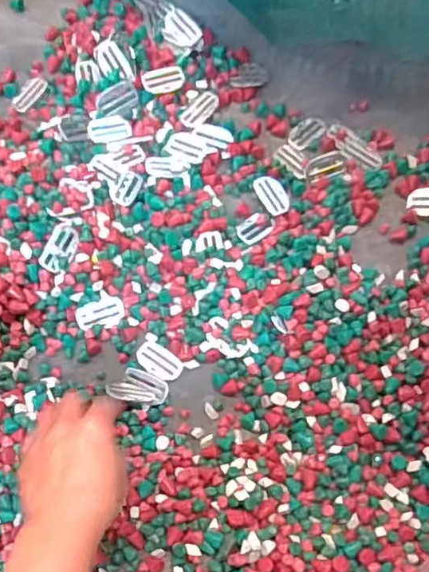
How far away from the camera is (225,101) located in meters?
0.722

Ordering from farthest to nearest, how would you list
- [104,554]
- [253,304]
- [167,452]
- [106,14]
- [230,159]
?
[106,14] → [230,159] → [253,304] → [167,452] → [104,554]

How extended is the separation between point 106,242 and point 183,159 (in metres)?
0.136

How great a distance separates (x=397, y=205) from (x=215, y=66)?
25.4cm

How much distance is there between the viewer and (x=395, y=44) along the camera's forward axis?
0.745m

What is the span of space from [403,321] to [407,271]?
0.057 m

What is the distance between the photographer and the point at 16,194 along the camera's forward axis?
60.0cm

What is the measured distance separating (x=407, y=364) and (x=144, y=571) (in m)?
0.313

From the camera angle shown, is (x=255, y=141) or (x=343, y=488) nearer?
(x=343, y=488)

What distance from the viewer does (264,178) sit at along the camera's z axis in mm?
665

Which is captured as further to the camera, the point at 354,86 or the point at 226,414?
the point at 354,86

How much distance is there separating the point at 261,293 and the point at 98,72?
0.309 m

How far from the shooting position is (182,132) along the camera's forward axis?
685 millimetres

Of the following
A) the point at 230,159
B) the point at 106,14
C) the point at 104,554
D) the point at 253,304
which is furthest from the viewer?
the point at 106,14

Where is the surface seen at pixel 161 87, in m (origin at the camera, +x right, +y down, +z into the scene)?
(-0.059, -0.210, 0.700)

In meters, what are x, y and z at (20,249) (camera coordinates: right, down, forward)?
(-0.186, -0.034, 0.581)

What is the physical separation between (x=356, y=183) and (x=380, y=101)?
127mm

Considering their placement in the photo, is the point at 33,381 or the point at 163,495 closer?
the point at 163,495

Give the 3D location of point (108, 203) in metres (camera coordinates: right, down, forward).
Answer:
(-0.107, -0.079, 0.618)

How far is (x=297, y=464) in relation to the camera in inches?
21.15

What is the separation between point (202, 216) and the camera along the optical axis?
642 millimetres

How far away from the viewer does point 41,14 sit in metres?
0.758

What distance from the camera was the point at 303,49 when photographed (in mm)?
766
